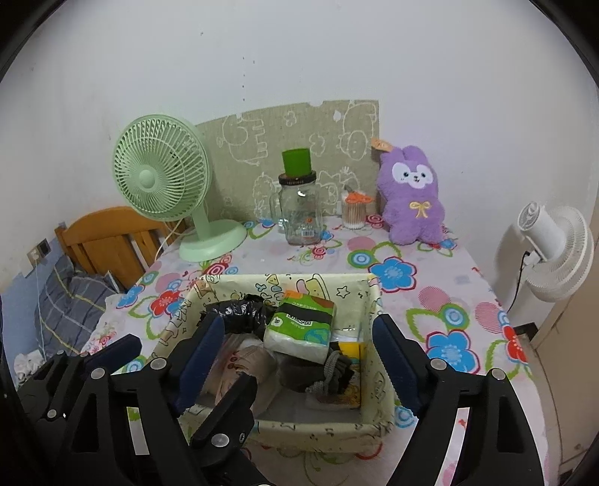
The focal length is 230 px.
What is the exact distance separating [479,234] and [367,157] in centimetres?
41.6

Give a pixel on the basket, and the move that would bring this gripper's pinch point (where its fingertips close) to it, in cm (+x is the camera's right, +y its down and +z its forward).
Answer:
(285, 424), offset (-0.9, 6.5, -1.8)

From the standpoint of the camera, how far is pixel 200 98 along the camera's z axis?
0.430 meters

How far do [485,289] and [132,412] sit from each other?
55.3 centimetres

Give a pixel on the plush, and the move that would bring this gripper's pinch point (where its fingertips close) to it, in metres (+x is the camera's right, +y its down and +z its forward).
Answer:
[410,196], offset (0.216, -0.151, 0.266)

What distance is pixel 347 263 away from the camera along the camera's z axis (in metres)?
0.397

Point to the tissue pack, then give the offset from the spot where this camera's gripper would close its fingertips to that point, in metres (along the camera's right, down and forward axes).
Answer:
(300, 327), offset (0.001, 0.022, 0.053)

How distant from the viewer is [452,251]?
1.247ft

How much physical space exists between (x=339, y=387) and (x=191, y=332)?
155mm

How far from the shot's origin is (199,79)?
39.9 centimetres

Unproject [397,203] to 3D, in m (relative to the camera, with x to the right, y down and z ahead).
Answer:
(0.193, -0.103, 0.408)

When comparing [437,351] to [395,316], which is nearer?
[437,351]

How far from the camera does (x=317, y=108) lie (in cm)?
43.1

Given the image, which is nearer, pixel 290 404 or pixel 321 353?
pixel 321 353

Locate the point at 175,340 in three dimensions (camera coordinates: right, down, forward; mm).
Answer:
(-117, 81, 188)

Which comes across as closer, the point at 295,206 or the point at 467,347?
the point at 467,347

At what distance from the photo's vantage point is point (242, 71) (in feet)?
1.274

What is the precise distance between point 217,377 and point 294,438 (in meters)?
0.126

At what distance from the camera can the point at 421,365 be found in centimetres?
7.1

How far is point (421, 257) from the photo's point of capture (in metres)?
0.380
